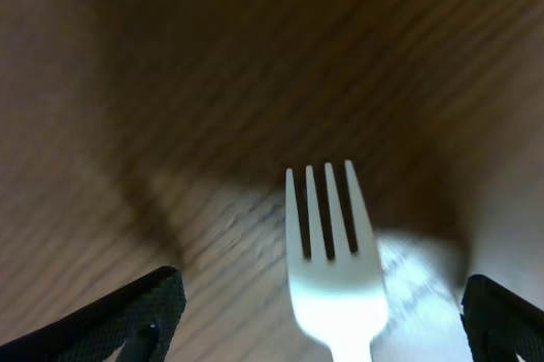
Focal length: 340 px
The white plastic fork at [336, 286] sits 0.4 in from the gripper's fingertips.
